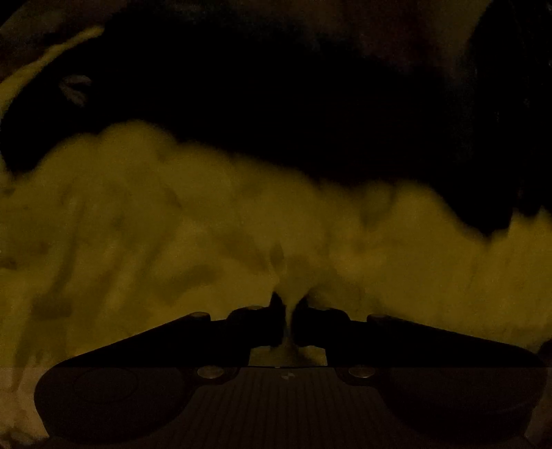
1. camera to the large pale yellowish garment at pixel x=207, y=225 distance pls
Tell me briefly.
The large pale yellowish garment at pixel x=207, y=225 sits about 25.0 centimeters away.
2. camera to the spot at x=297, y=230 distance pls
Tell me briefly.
The spot at x=297, y=230 sits about 27.3 centimeters away.
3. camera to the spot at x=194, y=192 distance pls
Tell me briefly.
The spot at x=194, y=192 sits about 25.6 centimeters away.
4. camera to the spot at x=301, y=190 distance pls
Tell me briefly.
The spot at x=301, y=190 sits about 29.7 centimeters away.
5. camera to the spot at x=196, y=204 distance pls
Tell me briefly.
The spot at x=196, y=204 sits about 25.3 centimeters away.
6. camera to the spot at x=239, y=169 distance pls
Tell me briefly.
The spot at x=239, y=169 sits about 27.8 centimeters away.
